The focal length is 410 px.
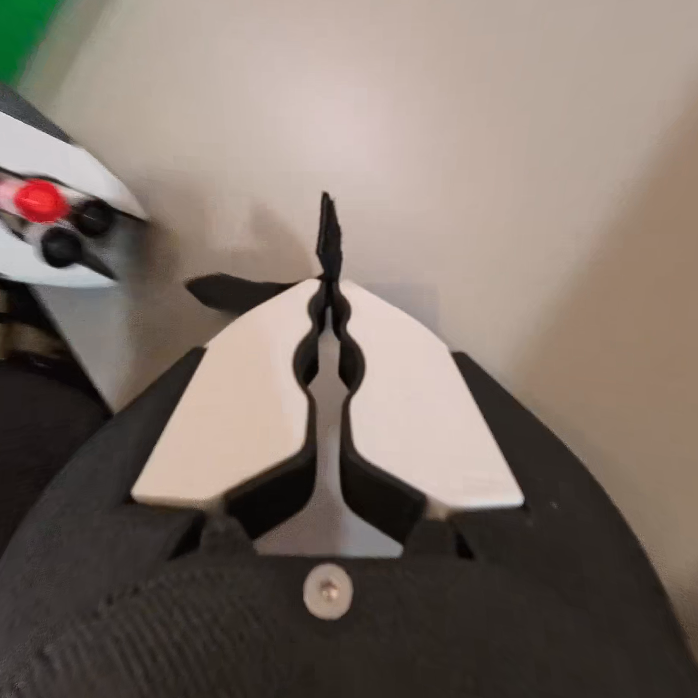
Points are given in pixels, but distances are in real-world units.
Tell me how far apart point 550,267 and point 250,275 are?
14.4 cm

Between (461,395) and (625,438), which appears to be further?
(625,438)

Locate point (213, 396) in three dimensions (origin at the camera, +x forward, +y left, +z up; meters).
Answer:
(0.083, 0.028, -0.009)

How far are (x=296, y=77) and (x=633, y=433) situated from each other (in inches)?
9.17

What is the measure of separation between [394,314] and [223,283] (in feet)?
0.428

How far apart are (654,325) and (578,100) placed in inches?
3.64

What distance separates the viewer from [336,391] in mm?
193

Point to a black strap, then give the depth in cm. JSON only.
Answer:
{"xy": [330, 236], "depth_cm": 13.5}

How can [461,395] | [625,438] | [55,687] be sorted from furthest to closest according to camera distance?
[625,438] > [461,395] > [55,687]

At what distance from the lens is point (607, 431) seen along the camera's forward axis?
0.151 metres

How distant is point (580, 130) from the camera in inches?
6.22

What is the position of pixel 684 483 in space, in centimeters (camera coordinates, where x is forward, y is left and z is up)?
(14.2, -10.6, -4.1)

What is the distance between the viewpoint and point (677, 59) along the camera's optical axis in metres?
0.146

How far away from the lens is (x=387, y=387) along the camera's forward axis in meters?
0.089

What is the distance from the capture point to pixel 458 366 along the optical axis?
0.095 metres

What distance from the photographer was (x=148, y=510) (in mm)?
65

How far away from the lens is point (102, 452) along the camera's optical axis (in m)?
0.072
